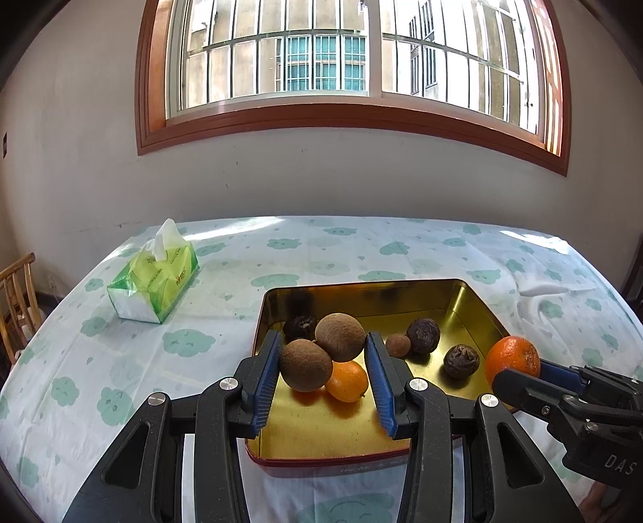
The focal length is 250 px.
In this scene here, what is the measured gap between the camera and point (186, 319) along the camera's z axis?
28.0 centimetres

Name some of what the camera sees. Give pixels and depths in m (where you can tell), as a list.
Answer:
- cloud-print tablecloth (181,362): 0.222 m
- small brown fruit (398,345): 0.226 m
- green tissue pack (155,280): 0.267 m
- small orange (348,380): 0.185 m
- gold tin tray (462,298): 0.268 m
- wooden chair (18,306)

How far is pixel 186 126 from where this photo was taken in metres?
0.549

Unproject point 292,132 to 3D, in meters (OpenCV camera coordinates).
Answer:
(-0.079, -0.372, 0.579)

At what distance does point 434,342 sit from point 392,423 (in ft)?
0.604

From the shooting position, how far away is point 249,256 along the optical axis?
42.2cm

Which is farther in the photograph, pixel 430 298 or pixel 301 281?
pixel 301 281

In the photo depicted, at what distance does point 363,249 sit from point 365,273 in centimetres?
8.3

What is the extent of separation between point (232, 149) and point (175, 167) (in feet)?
0.677

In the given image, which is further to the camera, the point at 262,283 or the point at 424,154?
the point at 424,154

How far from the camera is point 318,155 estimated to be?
611 mm

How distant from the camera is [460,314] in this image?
10.80 inches

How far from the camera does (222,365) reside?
225 mm

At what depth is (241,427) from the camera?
2.55 inches

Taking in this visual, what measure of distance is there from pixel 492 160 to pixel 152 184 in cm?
109.0

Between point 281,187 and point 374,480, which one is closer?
point 374,480

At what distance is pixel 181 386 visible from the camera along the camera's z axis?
0.645 ft

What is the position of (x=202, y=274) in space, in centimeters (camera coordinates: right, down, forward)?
(-19.4, 0.3, 36.8)
